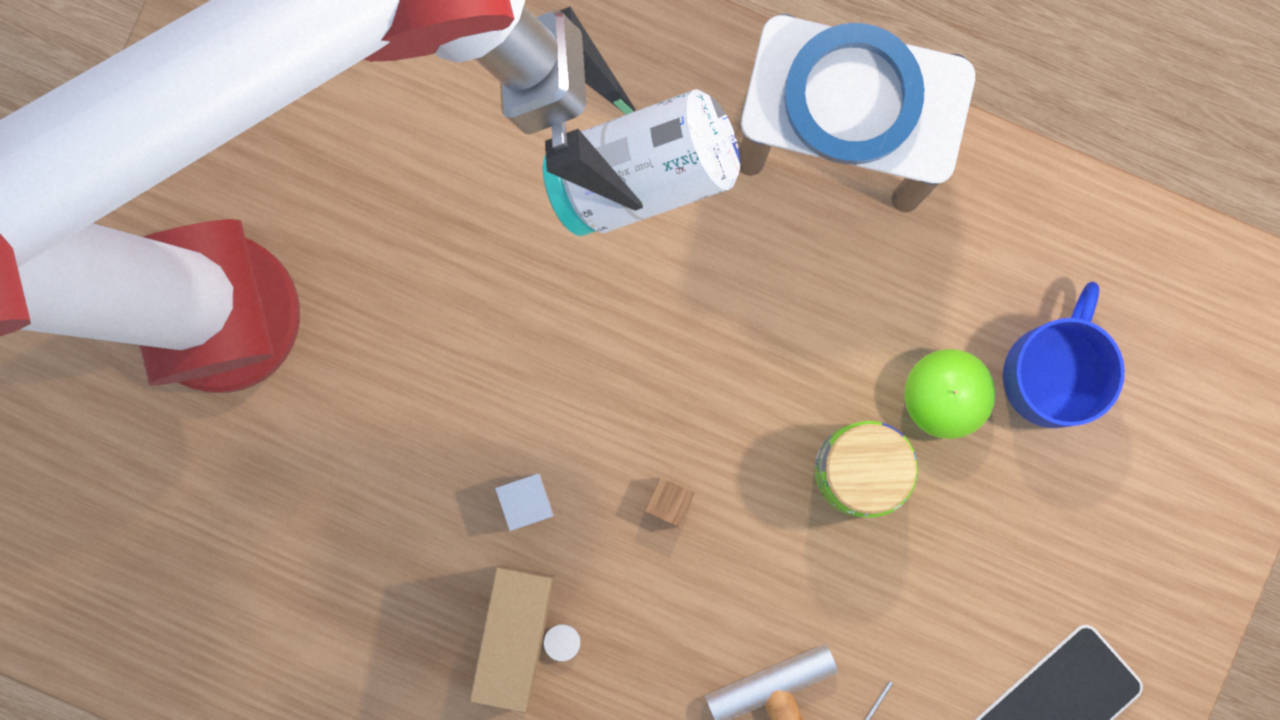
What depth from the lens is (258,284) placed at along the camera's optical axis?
87.64 inches

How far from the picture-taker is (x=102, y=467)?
7.392 feet

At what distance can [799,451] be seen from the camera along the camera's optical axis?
225.4 centimetres

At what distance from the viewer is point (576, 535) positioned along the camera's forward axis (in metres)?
2.25

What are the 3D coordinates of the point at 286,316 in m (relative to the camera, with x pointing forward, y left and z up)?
(2.225, 0.294, 0.036)

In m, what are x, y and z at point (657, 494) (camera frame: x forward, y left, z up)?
(2.221, -0.015, -0.112)

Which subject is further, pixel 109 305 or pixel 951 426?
pixel 951 426

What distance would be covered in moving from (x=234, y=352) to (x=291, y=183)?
236 millimetres

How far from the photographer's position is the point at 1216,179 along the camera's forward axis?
3040mm

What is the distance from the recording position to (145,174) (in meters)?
1.55

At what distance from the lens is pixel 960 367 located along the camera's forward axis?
7.198ft

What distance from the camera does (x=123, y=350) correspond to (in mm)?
2258

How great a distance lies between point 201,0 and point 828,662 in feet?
2.52

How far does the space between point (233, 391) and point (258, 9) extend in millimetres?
698

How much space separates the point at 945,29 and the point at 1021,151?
0.81 m

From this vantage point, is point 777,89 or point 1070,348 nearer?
point 777,89

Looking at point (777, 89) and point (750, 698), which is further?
point (750, 698)

